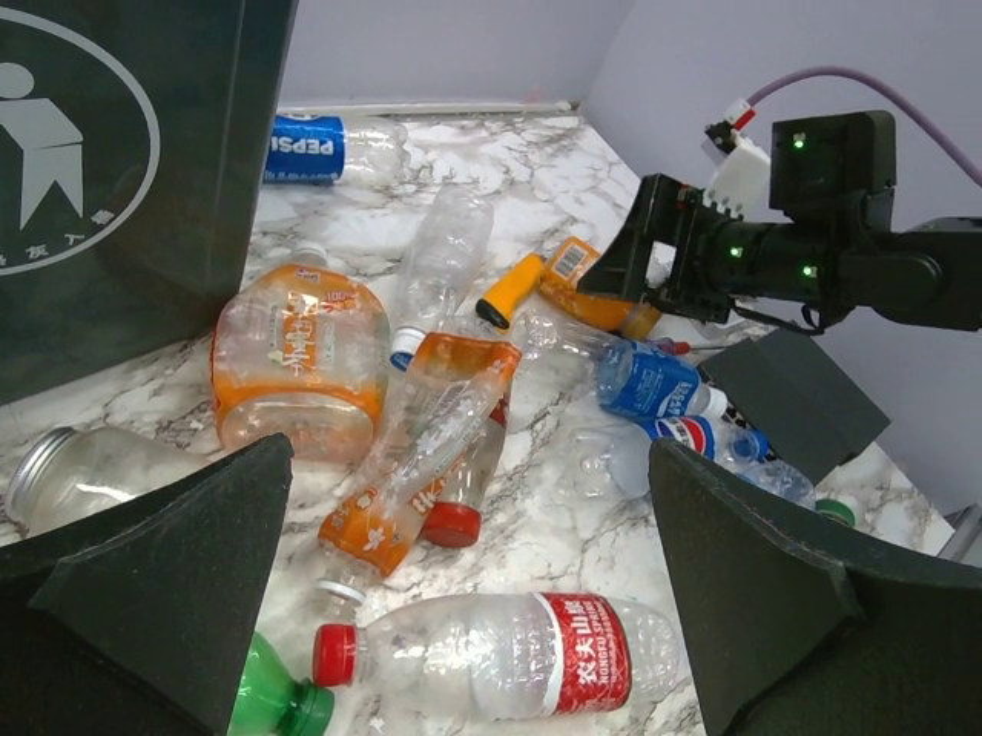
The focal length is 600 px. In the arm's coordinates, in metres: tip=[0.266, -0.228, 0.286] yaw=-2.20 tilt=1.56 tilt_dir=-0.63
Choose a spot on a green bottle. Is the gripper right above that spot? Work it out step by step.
Green bottle: at (273, 704)
Where the gripper would land: (324, 670)
Error right in the image ~ -0.021 m
Error up in the image ~ -0.017 m
Image right, in the arm's axes = (cos(yaw), sin(yaw)) = (cos(-2.20), sin(-2.20)) = (-0.589, -0.808)
Image up, in the arm's axes = (-sin(yaw), cos(yaw)) = (0.808, -0.589)
Move = error right * image right + error up * image up = -0.021 * (-0.589, -0.808) + (-0.017) * (0.808, -0.589) = (-0.001, 0.027) m
Goal = tip + move = (0.266, -0.228) + (-0.001, 0.027) = (0.265, -0.201) m
Length of the move = sqrt((-0.001)**2 + 0.027**2) = 0.027 m
Lined up (within 0.02 m)? 0.027 >= 0.02, so no
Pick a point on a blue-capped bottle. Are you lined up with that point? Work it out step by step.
Blue-capped bottle: at (642, 384)
Where the gripper would land: (324, 670)
Error right in the image ~ 0.223 m
Error up in the image ~ 0.244 m
Image right, in the arm's axes = (cos(yaw), sin(yaw)) = (cos(-2.20), sin(-2.20)) = (-0.589, -0.808)
Image up, in the arm's axes = (-sin(yaw), cos(yaw)) = (0.808, -0.589)
Move = error right * image right + error up * image up = 0.223 * (-0.589, -0.808) + 0.244 * (0.808, -0.589) = (0.066, -0.324) m
Goal = tip + move = (0.266, -0.228) + (0.066, -0.324) = (0.332, -0.552) m
Length of the move = sqrt(0.066**2 + (-0.324)**2) = 0.331 m
Lined up (within 0.02 m)? 0.331 >= 0.02, so no
